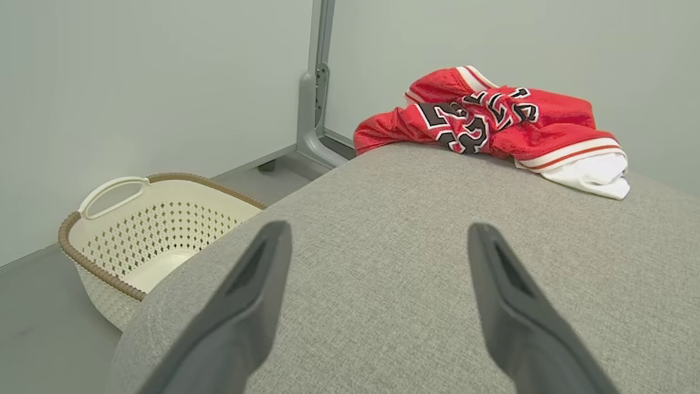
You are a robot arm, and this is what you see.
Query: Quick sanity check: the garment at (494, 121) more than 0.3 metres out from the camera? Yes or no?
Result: Yes
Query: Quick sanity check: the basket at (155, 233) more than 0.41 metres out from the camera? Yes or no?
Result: Yes
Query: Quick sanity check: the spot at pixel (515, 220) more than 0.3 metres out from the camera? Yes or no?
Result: Yes
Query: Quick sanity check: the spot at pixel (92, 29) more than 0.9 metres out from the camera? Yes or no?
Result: No
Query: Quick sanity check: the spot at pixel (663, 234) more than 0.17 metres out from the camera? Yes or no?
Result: Yes
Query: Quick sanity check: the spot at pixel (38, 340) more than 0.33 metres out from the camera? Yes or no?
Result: Yes
